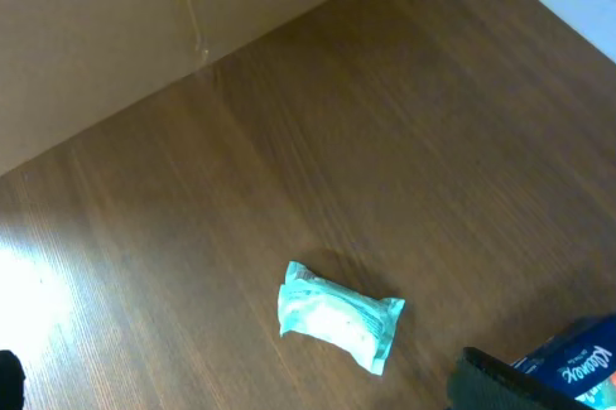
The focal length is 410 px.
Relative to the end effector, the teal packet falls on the right.
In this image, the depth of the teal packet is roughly 39.0 cm.
